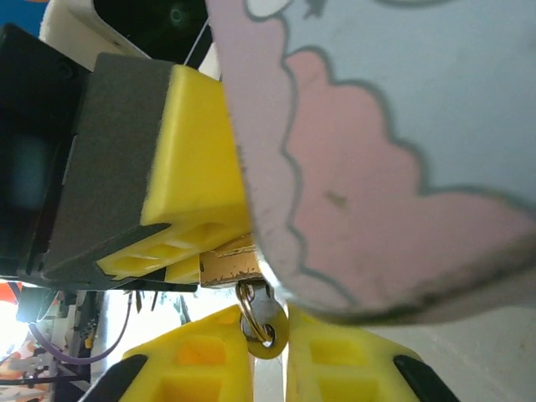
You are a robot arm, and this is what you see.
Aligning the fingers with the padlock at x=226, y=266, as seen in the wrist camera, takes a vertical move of 0.8in up.
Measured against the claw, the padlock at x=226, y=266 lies left.
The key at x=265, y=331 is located 0.5in from the end effector's fingertips.
